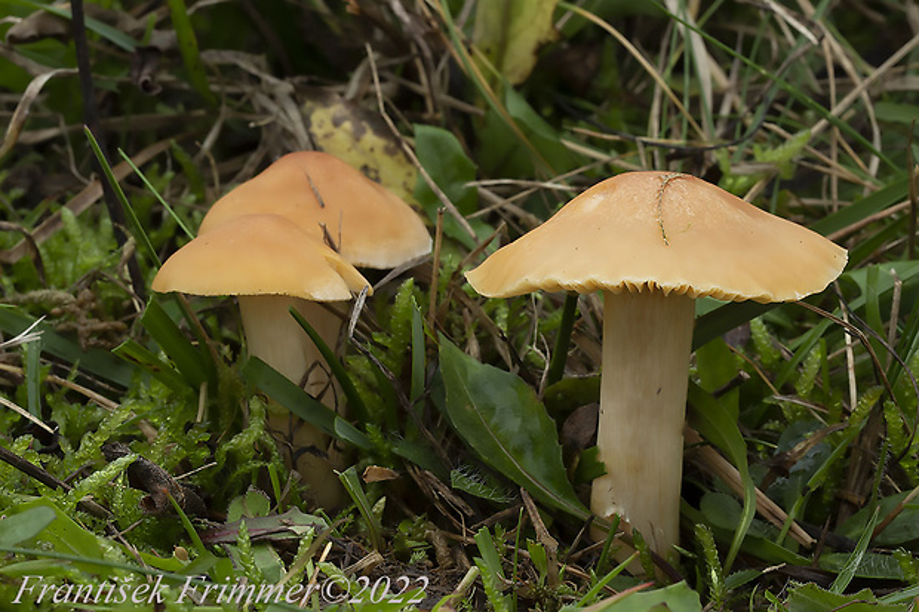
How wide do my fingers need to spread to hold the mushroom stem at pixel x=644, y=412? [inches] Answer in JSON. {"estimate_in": 0.5}
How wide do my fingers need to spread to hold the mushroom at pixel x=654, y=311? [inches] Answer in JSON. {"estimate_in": 2.1}
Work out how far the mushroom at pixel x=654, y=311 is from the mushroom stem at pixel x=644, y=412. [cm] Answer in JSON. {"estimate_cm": 1.7}
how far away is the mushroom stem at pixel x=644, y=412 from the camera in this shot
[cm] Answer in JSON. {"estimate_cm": 20.5}
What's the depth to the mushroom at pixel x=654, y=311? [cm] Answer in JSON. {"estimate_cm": 20.1}
